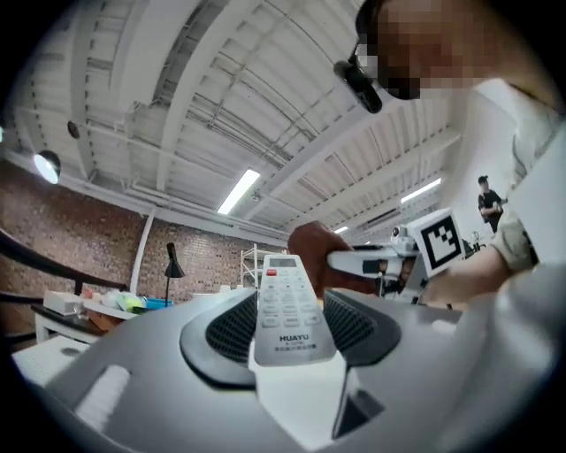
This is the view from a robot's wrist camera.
> Which is nearer to us in this shot, pixel x=196, y=252 or pixel x=344, y=278?
pixel x=344, y=278
> What's the spatial distance between pixel x=248, y=246 and pixel x=309, y=239? No need to be exact. Don't use digits.
three hundred forty-eight centimetres
> Which lies at a shorter distance from the camera: pixel x=346, y=137 or pixel x=248, y=246?
pixel x=346, y=137
> How much further from the camera does pixel x=202, y=238 appear to be than pixel x=309, y=239? No need to be exact. Don't use digits.
two hundred fifty centimetres
> What's the range from the camera to pixel x=406, y=203? No need to be exact. Don't use digits.
three hundred eighty-two centimetres
> Estimate the distance that separates pixel x=346, y=137 and pixel x=196, y=252. No need to be exact. Don't use digits.
three hundred forty centimetres
